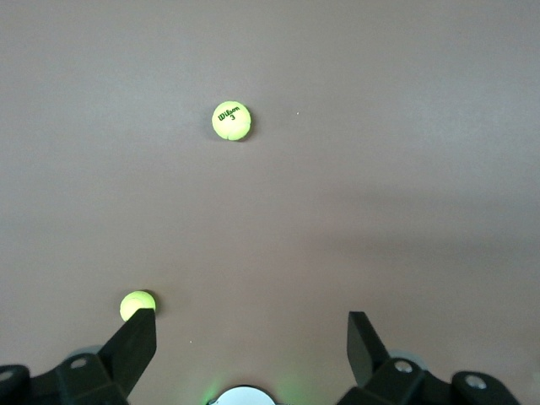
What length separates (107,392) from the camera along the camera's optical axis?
85mm

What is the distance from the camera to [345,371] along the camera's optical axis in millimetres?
716

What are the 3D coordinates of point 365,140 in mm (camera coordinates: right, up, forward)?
(177, 125, 622)

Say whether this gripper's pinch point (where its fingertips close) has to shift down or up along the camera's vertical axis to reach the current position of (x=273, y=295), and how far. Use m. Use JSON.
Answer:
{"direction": "down", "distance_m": 0.126}

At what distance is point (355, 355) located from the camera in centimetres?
14.2

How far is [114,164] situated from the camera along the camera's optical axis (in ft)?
2.097

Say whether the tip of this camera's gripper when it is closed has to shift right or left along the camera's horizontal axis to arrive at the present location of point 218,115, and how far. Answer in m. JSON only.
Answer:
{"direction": "left", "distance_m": 0.084}

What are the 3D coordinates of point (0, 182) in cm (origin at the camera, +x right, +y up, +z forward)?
(-54.5, 4.7, 64.9)

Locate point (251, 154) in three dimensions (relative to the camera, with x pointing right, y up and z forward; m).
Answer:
(-0.042, 0.099, 0.632)

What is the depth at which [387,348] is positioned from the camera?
70.3 cm

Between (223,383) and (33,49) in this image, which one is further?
(223,383)

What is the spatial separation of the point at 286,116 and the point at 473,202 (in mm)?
407

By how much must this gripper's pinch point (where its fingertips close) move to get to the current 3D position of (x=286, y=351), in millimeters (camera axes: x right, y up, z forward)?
(40, -254, 545)

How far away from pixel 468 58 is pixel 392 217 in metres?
0.320

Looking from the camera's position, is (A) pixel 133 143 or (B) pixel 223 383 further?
(B) pixel 223 383

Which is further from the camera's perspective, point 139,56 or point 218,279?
point 218,279

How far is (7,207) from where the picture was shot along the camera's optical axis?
0.658 meters

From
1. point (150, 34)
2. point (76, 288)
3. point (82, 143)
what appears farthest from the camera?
point (76, 288)

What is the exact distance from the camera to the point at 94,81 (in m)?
0.611

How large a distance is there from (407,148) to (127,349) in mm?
614

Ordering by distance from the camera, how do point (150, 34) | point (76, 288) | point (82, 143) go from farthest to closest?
point (76, 288), point (82, 143), point (150, 34)

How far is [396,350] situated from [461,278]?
20.7 cm

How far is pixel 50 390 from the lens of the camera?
99 mm

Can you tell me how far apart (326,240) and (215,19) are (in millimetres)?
465

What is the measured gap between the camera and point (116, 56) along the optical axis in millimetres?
602

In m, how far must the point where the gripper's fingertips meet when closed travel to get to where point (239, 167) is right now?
0.495

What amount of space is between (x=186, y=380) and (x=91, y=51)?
2.306 ft
